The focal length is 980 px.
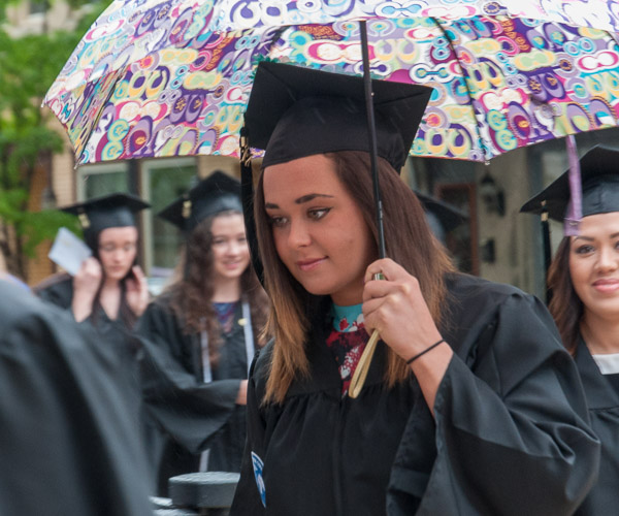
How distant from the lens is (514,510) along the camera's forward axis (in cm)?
216

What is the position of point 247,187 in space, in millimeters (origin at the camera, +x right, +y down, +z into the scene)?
(-186, -210, 2924)

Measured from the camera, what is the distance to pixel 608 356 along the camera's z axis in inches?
143

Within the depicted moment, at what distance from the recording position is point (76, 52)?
2812mm

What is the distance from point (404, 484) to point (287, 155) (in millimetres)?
924

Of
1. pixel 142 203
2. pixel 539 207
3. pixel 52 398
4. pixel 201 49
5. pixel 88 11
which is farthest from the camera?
pixel 88 11

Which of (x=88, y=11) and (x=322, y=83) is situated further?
(x=88, y=11)

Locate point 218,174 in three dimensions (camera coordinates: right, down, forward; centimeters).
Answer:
(-57, -52, 611)

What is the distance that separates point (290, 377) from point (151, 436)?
321cm

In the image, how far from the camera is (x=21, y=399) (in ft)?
3.57

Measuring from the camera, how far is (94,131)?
312 cm

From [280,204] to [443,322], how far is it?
0.54 m

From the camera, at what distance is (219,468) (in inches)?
209

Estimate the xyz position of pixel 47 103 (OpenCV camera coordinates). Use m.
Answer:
(-0.84, -0.50, 3.17)

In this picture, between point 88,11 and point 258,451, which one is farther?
point 88,11

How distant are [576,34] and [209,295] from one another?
3.09 m

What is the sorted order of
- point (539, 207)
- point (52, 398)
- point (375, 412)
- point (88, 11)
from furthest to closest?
point (88, 11) > point (539, 207) > point (375, 412) > point (52, 398)

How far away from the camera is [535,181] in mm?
11430

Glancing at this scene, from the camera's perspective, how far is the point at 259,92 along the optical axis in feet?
8.96

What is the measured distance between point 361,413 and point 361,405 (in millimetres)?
24

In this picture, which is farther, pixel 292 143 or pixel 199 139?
pixel 199 139

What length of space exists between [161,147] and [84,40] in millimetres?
504

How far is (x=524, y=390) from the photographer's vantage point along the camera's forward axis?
226cm
